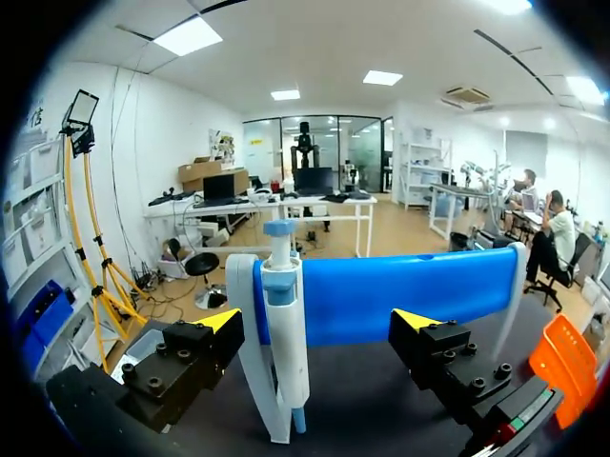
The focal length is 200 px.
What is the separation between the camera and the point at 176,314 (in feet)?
4.503

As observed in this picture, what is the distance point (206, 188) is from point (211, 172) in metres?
1.520

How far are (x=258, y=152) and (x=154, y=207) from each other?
168.79 inches

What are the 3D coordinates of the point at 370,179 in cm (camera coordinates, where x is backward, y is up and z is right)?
(-556.0, 171.3, 159.8)

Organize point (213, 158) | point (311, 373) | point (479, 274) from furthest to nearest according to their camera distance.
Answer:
1. point (213, 158)
2. point (311, 373)
3. point (479, 274)

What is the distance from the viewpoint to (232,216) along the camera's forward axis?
305.2 centimetres

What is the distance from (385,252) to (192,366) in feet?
8.004

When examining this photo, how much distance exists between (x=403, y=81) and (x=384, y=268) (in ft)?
13.127

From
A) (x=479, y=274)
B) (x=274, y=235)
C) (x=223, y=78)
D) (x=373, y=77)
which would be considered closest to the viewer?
(x=274, y=235)

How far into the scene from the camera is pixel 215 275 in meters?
1.979

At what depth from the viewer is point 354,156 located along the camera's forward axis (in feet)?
17.538

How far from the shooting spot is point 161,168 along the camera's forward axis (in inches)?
81.52

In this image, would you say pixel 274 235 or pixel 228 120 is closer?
pixel 274 235

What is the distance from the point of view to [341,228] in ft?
10.399

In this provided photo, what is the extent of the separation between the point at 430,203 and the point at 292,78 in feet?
12.291

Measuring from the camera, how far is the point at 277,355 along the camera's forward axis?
11.5 cm

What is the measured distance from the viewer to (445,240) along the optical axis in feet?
8.479

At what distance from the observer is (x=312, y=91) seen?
3.582m

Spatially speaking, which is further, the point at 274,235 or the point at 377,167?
the point at 377,167

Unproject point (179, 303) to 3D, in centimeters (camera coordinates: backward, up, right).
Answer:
(-150.4, -60.2, -125.7)

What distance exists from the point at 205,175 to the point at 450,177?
16.546ft

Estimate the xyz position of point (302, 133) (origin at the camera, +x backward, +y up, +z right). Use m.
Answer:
(-2.767, 1.583, -0.190)

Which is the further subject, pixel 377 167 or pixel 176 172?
pixel 377 167
